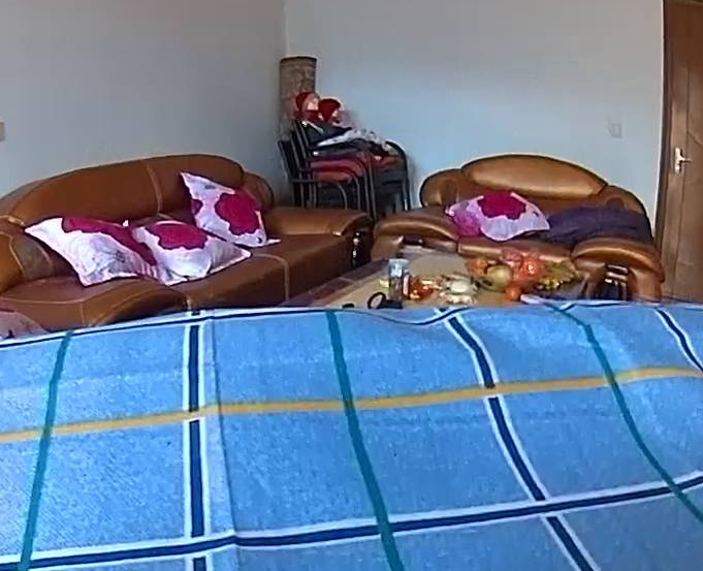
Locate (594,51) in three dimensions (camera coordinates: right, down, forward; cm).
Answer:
(154.9, -162.6, 375.8)

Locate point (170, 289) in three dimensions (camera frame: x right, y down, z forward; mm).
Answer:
(-615, -2, 2120)

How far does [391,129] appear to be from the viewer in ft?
14.112

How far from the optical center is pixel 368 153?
3.921m

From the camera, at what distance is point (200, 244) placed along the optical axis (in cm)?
253.9

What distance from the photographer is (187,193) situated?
3.035 meters

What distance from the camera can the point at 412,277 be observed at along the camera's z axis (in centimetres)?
195.9

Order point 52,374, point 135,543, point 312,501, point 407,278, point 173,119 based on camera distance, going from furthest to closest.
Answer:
point 173,119 → point 407,278 → point 52,374 → point 312,501 → point 135,543

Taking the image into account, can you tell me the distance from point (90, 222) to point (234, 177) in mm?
1329

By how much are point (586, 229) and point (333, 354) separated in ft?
10.514

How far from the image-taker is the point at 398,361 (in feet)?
1.114

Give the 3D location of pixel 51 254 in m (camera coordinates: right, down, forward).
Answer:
(-1.084, -0.164, 2.141)

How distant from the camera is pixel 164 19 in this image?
10.746 ft

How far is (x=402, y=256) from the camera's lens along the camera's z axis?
10.157 ft

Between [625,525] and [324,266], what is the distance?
283.2cm

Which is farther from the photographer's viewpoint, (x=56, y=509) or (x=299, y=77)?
(x=299, y=77)

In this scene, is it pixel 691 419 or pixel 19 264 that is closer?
pixel 691 419

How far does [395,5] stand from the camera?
4128 millimetres

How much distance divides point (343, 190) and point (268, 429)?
367.7 cm

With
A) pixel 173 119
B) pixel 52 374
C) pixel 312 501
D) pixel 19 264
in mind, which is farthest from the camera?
pixel 173 119

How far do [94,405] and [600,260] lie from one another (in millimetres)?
3080

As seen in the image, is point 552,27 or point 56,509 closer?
point 56,509

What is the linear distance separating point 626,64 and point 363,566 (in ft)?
13.877
